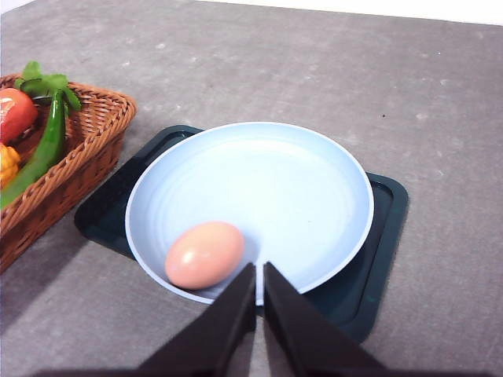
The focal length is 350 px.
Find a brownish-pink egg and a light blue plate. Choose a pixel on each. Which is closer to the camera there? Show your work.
Brownish-pink egg: pixel (205, 255), depth ≈ 24.0 cm
Light blue plate: pixel (282, 188), depth ≈ 32.3 cm
Depths: 24.0 < 32.3
Closer to the camera: brownish-pink egg
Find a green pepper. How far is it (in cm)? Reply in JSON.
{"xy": [42, 149], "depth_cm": 34.3}
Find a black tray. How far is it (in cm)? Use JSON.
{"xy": [378, 258], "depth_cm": 26.9}
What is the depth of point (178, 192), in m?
0.326
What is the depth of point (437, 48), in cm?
50.0
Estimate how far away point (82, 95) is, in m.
0.370
